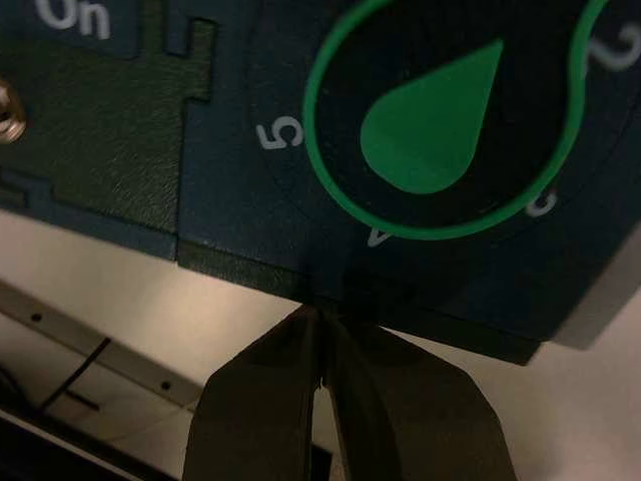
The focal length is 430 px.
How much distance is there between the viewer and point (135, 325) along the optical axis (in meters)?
0.26

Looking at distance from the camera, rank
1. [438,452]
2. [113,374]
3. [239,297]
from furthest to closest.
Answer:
[113,374]
[239,297]
[438,452]

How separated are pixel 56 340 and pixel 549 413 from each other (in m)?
0.41

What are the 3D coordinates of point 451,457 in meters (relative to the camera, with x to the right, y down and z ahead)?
(0.021, 0.035, 0.070)

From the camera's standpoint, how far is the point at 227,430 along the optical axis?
0.227 ft

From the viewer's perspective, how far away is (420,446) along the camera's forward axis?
0.07 metres

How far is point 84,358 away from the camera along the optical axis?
0.40 metres

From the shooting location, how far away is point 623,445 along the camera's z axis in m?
0.24

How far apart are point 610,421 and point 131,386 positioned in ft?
1.27

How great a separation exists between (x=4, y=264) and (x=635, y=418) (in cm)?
36.8

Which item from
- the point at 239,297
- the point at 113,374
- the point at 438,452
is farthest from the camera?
the point at 113,374

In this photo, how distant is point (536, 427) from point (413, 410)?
217 millimetres

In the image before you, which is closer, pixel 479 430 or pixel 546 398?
pixel 479 430

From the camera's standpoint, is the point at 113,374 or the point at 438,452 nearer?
the point at 438,452

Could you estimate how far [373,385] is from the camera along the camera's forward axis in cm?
8.0

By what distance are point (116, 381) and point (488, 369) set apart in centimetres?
35.0

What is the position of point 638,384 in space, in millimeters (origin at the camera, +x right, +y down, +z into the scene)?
(158, 72, 220)

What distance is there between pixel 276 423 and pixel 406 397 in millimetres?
23

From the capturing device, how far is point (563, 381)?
227 millimetres

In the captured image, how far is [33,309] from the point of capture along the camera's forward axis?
406 millimetres

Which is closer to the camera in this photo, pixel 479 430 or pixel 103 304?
pixel 479 430

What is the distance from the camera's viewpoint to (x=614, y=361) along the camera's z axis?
0.21m

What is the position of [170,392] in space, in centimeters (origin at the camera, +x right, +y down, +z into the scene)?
(-14.9, 15.1, 41.6)
